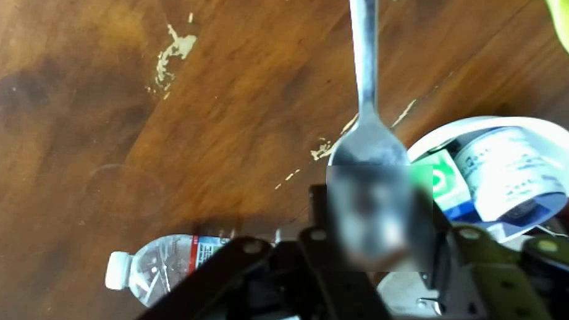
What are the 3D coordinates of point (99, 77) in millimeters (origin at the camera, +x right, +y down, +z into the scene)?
(-109, -48, 267)

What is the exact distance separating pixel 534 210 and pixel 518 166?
0.127 ft

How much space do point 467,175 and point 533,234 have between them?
11.3 centimetres

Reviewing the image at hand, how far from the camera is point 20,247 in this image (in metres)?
0.379

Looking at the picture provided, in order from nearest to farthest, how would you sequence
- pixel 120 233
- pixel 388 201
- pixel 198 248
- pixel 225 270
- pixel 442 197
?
pixel 225 270, pixel 388 201, pixel 442 197, pixel 198 248, pixel 120 233

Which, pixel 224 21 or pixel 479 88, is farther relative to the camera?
pixel 479 88

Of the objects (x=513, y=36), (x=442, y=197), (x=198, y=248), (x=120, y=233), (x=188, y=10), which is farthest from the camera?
(x=120, y=233)

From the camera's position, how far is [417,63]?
0.273 meters

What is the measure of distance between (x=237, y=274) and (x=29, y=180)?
0.910ft

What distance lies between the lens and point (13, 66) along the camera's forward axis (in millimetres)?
258

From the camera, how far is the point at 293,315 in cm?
12.4

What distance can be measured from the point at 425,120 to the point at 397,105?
0.026m

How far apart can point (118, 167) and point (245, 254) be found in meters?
0.232

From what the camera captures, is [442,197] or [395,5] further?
[442,197]

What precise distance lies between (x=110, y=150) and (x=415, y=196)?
0.224m

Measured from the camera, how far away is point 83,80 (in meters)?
0.267

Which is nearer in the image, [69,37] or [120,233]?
[69,37]

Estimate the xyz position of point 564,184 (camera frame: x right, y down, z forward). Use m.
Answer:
(0.188, 0.016, 0.303)

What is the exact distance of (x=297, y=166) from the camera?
33.0 cm

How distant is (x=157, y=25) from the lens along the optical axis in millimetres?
246

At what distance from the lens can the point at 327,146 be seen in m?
0.316

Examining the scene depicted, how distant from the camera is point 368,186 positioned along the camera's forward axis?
155 mm

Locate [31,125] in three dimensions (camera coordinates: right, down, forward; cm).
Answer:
(-16.0, -2.2, 28.8)
